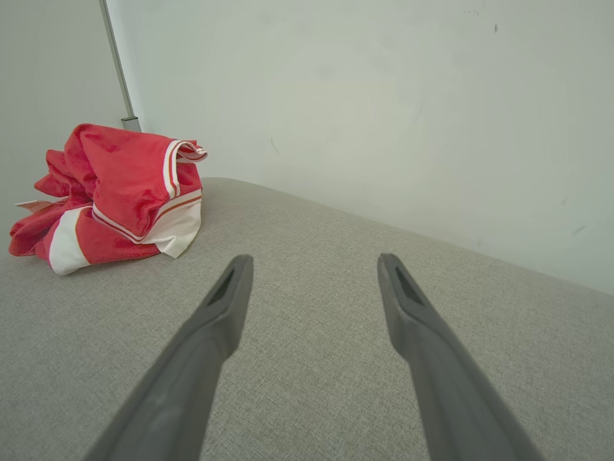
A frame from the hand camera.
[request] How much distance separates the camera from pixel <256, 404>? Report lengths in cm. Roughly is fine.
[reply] 20
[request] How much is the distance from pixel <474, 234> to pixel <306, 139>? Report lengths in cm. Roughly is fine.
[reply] 36
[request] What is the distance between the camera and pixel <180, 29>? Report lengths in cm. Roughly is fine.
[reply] 71
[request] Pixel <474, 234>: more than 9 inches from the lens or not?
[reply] yes
